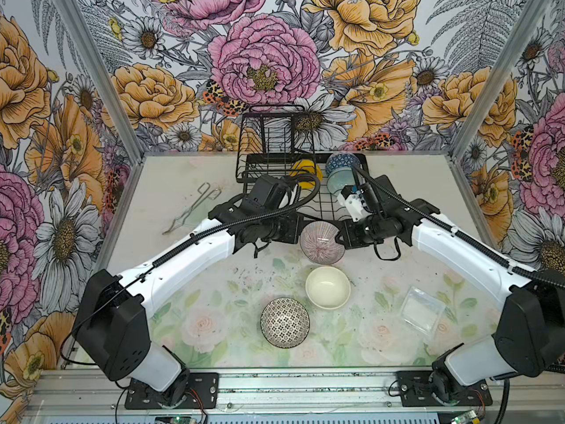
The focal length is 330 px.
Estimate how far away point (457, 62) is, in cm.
100.6
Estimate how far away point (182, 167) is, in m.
1.216
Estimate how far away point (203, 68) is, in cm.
101.8
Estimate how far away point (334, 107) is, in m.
1.117
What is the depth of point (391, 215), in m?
0.632
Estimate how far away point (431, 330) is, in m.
0.838
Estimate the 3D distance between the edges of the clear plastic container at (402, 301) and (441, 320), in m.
0.101
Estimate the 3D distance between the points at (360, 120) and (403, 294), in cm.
58.9
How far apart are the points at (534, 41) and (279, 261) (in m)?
0.915
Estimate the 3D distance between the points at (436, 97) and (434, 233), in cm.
70.2
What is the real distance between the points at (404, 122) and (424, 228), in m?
0.701
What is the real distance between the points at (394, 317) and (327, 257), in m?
0.238
